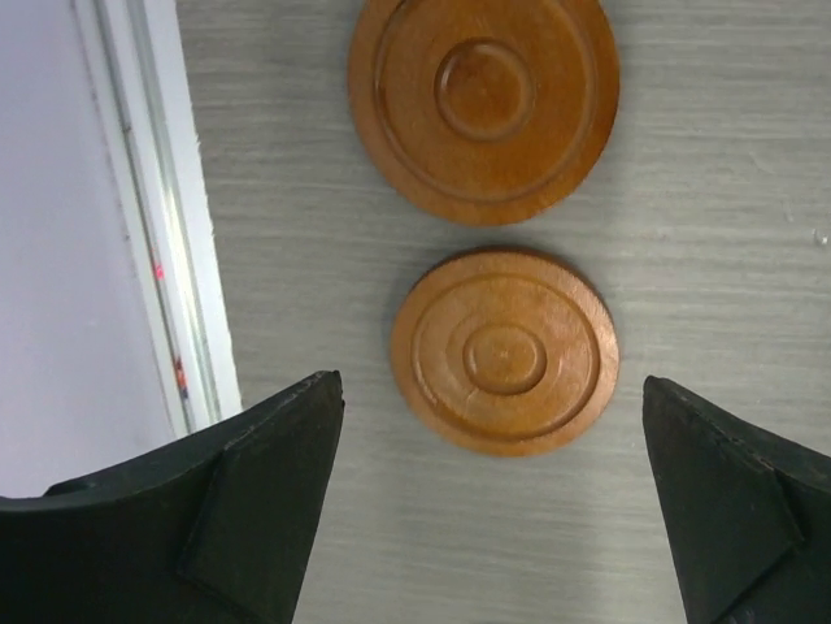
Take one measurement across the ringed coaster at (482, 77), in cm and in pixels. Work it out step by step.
Actual size ≈ 10.7 cm
Edge pixels: (353, 113), (614, 113)
Apparent size = 614 - 353 = 261 px
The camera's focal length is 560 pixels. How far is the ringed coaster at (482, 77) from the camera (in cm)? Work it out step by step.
Depth = focal length × actual size / apparent size = 560 × 10.7 / 261 = 23.0 cm
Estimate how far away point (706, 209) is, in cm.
24.2
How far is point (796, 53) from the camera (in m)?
0.216
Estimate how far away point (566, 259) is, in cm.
25.7
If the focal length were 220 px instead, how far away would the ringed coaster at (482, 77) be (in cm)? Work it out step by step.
Depth = focal length × actual size / apparent size = 220 × 10.7 / 261 = 9.0 cm
